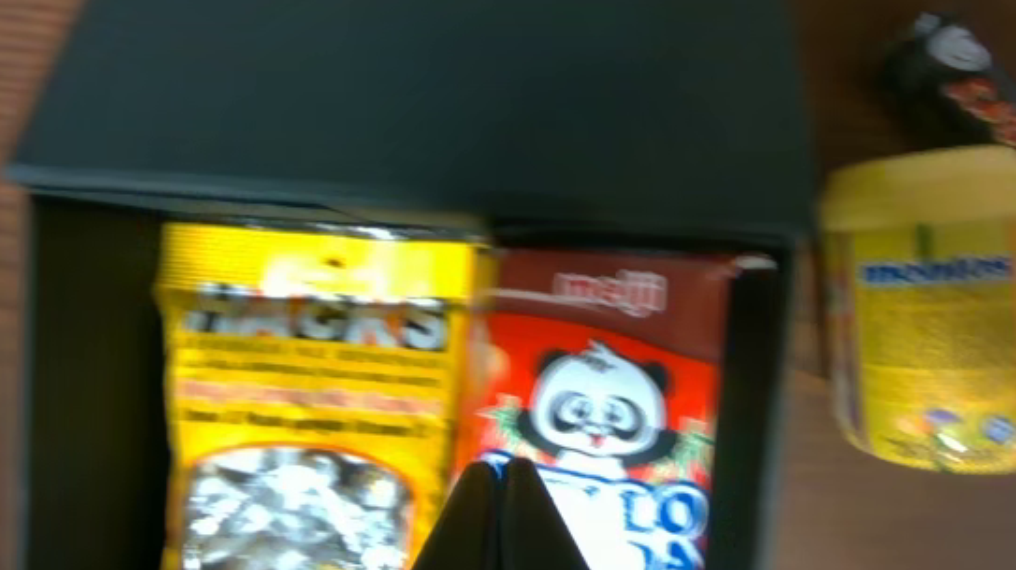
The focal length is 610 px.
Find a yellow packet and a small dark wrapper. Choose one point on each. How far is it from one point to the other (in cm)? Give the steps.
Yellow packet: pixel (319, 316), depth ≈ 21.0 cm
Small dark wrapper: pixel (958, 101), depth ≈ 20.1 cm
Difference in the image plane ≈ 22.8 cm
Depth difference = 21.0 − 20.1 = 0.9 cm
Total distance = √(difference in the image plane² + depth difference²) = √(22.8² + 0.9²) = 22.8 cm
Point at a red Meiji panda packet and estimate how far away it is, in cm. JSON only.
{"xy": [594, 402], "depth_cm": 14.9}
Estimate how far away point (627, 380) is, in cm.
14.8
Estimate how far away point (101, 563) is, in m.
0.18
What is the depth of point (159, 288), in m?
0.21
